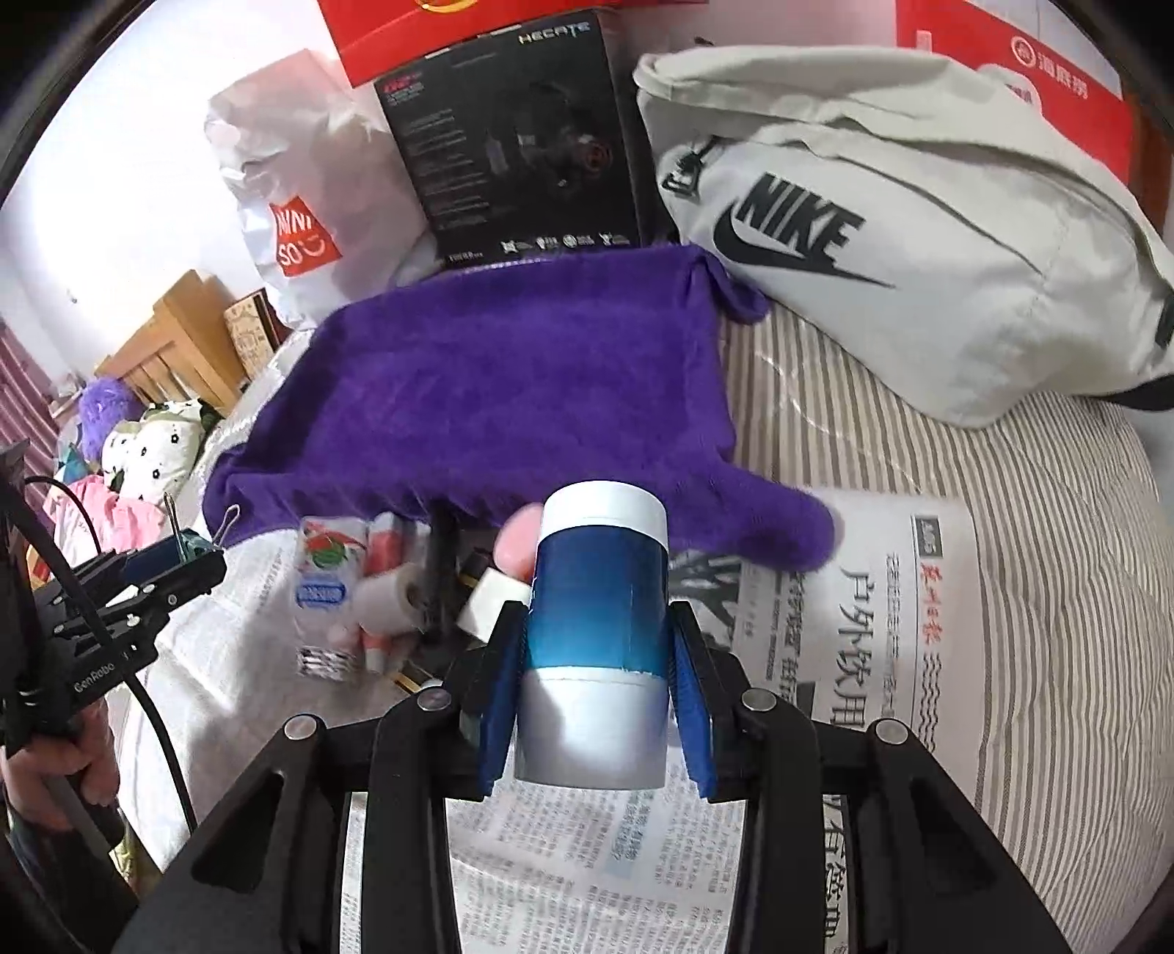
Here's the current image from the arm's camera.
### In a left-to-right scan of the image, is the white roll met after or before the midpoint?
before

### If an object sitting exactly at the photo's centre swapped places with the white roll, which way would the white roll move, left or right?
right

